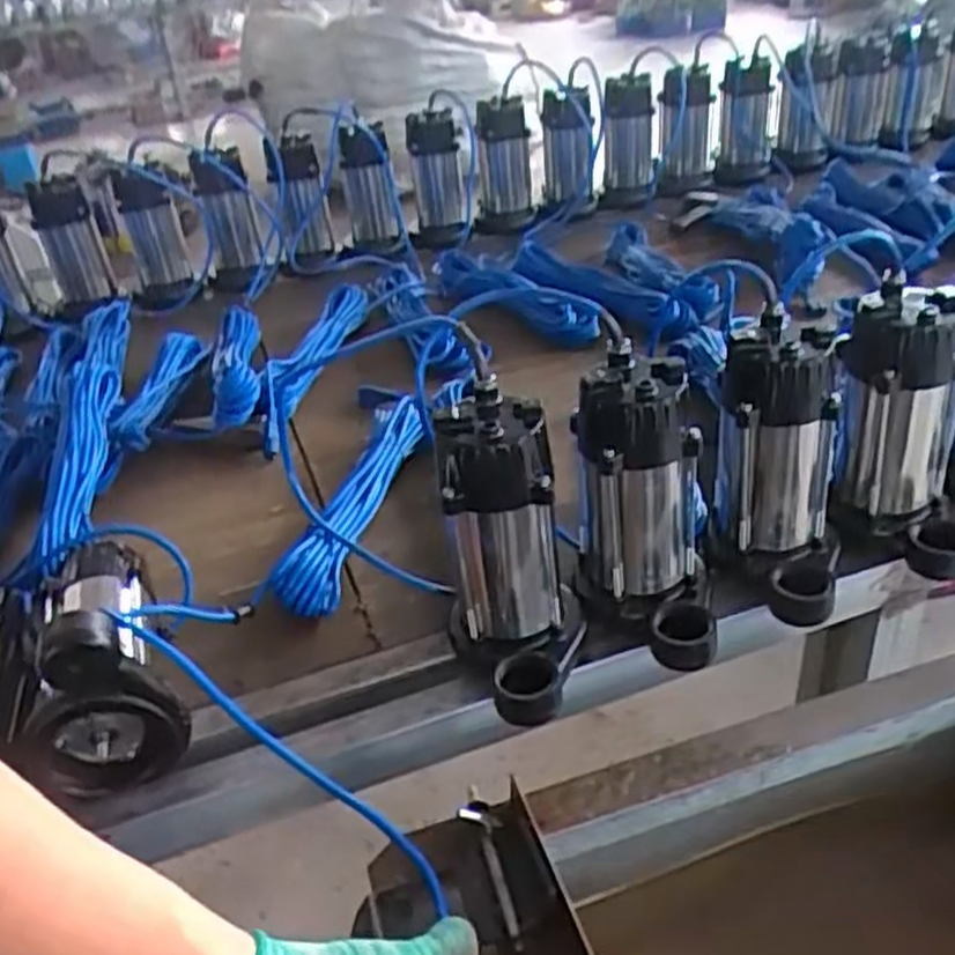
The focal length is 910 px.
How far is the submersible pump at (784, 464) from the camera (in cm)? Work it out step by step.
Edges: (778, 304), (778, 619)
Physical span ≈ 27.8 cm
Apparent span = 619 - 304 = 315 px
Depth = focal length * physical span / apparent span = 910 * 27.8 / 315 = 80.3 cm
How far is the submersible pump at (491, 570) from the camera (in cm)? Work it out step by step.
Edges: (486, 373), (515, 722)
Physical span ≈ 29.6 cm
Apparent span = sqrt((515 - 486)^2 + (722 - 373)^2) = 350 px
Depth = focal length * physical span / apparent span = 910 * 29.6 / 350 = 77.0 cm
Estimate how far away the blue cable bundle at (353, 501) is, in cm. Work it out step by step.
Edges: (420, 415), (285, 609)
Physical span ≈ 26.4 cm
Apparent span = sqrt((420 - 285)^2 + (609 - 415)^2) = 236 px
Depth = focal length * physical span / apparent span = 910 * 26.4 / 236 = 101.8 cm
